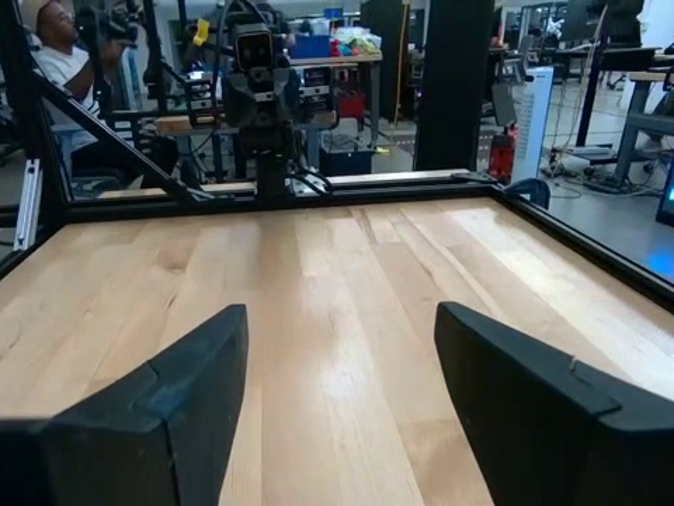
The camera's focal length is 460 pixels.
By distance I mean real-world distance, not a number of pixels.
Operator: distance the spot at pixel column 626, row 24 and the spot at pixel column 569, row 159
Robot: 3.2 ft.
Operator: whether the spot at pixel column 253, row 352 is farther from the viewer than the spot at pixel column 626, row 24
Reply YES or NO.
Robot: NO.
Operator: How far is the spot at pixel column 121, row 319 located from the spot at pixel column 598, row 179?
Robot: 13.0 ft.
Operator: Determine whether the spot at pixel column 200, row 208 or the spot at pixel column 569, row 159 is closer to the camera.
Robot: The spot at pixel column 200, row 208.
Operator: Please determine how far apart the spot at pixel column 612, row 83 and the spot at pixel column 200, row 208 are.
Robot: 14.8 ft.
Operator: Of the spot at pixel column 121, row 319 and the spot at pixel column 598, row 179, which sits deeper in the scene?
Robot: The spot at pixel column 598, row 179.
